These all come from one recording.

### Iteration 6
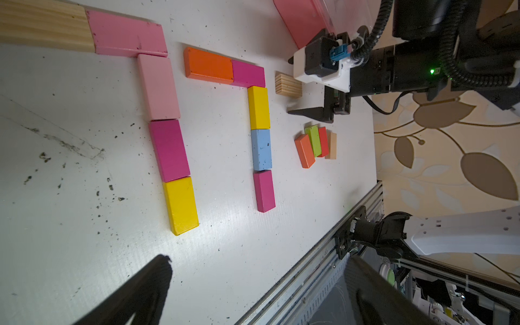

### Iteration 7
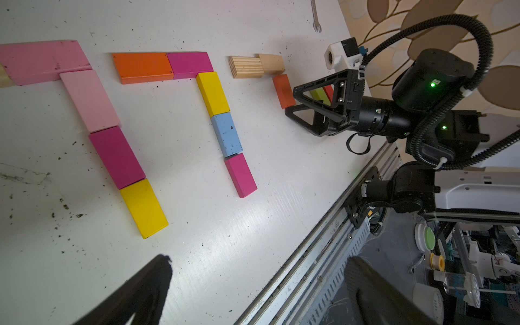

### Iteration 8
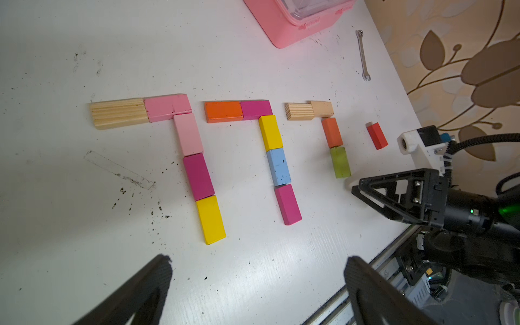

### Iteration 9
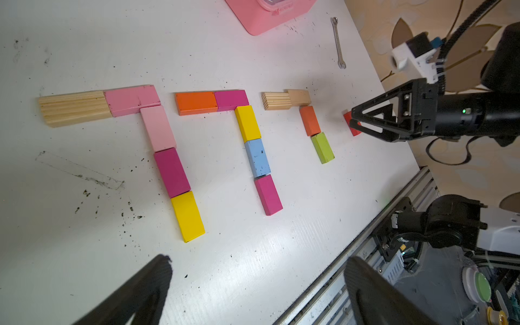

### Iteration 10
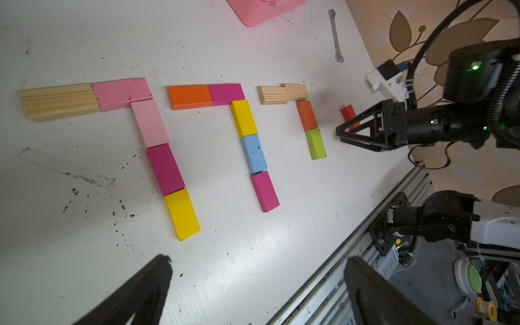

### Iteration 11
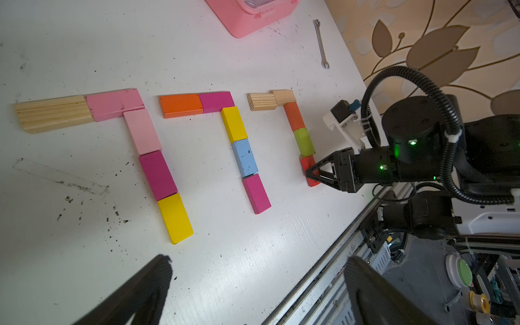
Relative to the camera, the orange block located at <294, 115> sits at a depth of forty-one centimetres.
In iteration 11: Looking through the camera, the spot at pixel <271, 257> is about thirty-one centimetres away.
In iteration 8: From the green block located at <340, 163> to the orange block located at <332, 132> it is six centimetres.
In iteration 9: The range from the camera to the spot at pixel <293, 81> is forty-two centimetres.
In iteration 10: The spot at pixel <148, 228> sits twenty-three centimetres from the camera.
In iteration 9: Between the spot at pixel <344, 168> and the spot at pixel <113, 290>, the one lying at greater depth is the spot at pixel <344, 168>.
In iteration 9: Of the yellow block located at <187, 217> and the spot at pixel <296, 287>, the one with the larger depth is the spot at pixel <296, 287>.
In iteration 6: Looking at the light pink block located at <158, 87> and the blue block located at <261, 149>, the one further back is the blue block.
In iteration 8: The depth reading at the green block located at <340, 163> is thirty-nine centimetres.
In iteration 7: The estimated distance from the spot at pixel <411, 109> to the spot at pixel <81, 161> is forty-three centimetres.
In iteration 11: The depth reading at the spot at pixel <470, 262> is sixty-five centimetres.
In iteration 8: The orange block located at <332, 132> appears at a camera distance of thirty-nine centimetres.
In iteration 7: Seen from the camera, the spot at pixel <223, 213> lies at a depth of twenty-seven centimetres.
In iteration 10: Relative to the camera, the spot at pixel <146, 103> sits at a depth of twenty-four centimetres.
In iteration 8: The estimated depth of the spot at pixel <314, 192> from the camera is thirty-five centimetres.
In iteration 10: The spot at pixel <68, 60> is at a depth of twenty-three centimetres.
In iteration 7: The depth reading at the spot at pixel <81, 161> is nineteen centimetres.
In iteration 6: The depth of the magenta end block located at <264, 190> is twenty-nine centimetres.
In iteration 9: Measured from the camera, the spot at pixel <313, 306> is thirty centimetres away.
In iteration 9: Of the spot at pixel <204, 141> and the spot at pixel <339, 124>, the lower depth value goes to the spot at pixel <204, 141>.
